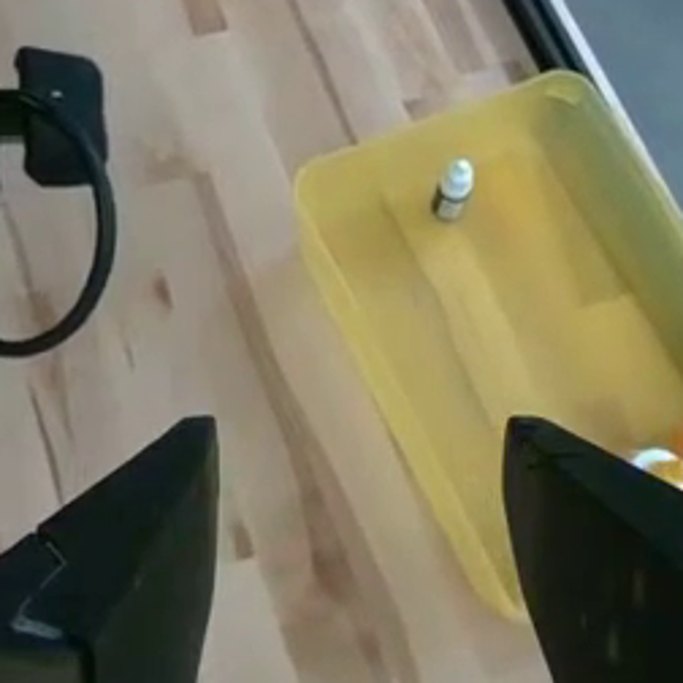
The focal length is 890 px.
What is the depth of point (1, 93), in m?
0.38
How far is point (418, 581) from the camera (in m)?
0.45
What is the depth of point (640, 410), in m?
0.50
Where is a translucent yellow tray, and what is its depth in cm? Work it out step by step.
Pixel: (551, 307)
Endpoints: (383, 410), (679, 214)
Apparent span = sqrt((679 - 383)^2 + (410 - 214)^2) = 355 px
Actual span: about 20.0 cm
Depth = focal length * actual span / apparent span = 890 * 20.0 / 355 = 50.1 cm
